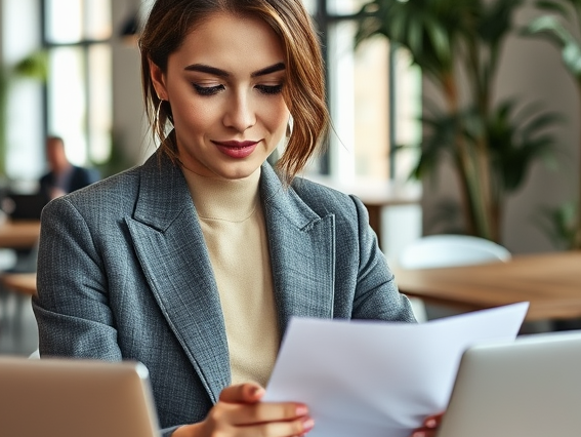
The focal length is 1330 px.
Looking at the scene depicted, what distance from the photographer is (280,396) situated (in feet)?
4.24

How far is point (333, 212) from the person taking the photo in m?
1.88

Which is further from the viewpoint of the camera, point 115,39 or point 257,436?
point 115,39

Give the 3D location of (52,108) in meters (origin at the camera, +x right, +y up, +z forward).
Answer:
(-2.52, 1.17, 13.97)

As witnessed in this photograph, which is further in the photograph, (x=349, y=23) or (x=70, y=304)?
(x=349, y=23)

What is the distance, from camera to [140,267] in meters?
1.72

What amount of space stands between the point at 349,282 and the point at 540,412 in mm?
654

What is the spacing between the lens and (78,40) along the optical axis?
1337cm

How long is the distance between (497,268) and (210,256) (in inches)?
104

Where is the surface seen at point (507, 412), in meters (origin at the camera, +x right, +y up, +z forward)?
(0.19, -0.17, 1.19)

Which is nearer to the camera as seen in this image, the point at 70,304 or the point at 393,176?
the point at 70,304

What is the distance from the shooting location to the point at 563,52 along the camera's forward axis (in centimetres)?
547

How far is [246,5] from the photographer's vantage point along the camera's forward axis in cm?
167

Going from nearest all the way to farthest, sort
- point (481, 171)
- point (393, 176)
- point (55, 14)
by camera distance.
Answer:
point (481, 171)
point (393, 176)
point (55, 14)

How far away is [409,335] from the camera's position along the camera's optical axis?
4.02 feet

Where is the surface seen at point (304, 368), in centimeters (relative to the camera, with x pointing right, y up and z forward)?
(1, -14, 125)

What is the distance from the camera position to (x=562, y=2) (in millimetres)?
6375

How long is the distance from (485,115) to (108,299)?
14.9 feet

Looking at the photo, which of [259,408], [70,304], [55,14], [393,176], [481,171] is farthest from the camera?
[55,14]

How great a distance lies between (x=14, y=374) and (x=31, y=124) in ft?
43.7

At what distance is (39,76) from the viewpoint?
44.8 feet

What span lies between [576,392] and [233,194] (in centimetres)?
72

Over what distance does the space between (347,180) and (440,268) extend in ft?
18.3
